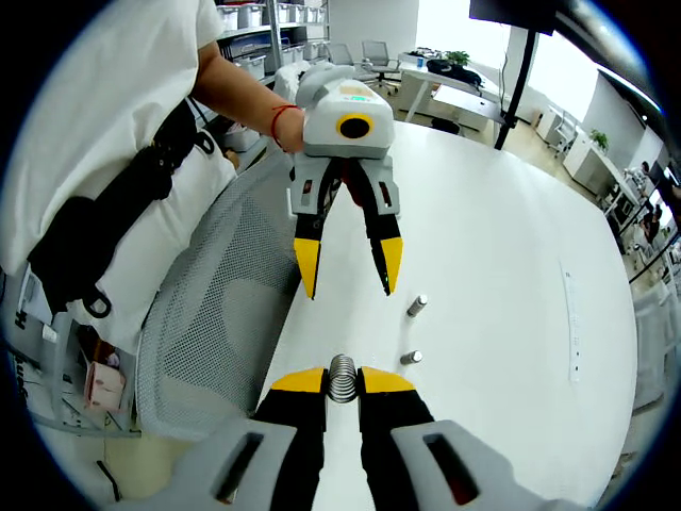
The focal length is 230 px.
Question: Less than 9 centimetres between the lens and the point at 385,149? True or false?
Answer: false

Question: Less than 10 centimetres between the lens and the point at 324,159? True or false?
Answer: false

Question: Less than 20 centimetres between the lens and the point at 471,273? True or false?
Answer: false

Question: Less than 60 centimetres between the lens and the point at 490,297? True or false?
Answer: true

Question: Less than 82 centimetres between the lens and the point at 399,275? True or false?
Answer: true

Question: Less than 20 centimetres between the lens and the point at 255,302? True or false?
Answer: false

